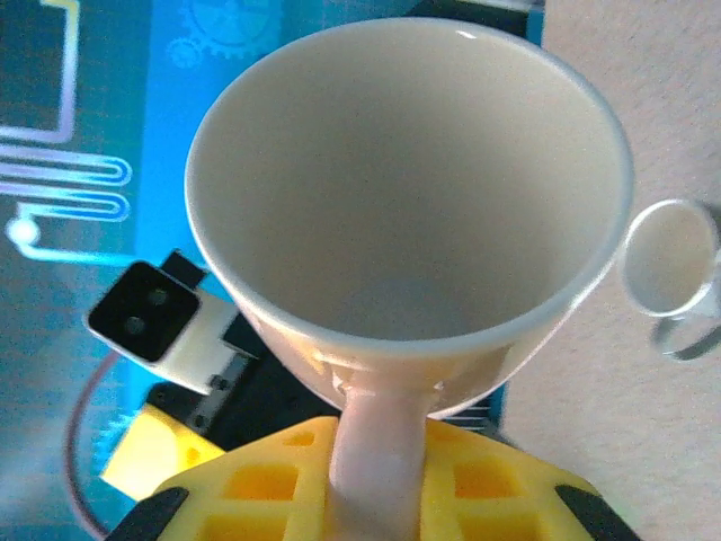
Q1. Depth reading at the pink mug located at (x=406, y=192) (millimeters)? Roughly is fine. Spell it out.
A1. one hundred twenty-nine millimetres

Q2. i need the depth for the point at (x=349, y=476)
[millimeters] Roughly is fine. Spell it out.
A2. sixty-six millimetres

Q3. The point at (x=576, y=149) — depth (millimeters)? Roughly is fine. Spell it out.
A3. eighty-five millimetres

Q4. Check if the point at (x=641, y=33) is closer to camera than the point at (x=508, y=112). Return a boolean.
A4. false

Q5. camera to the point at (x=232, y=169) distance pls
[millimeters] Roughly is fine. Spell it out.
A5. ninety-eight millimetres

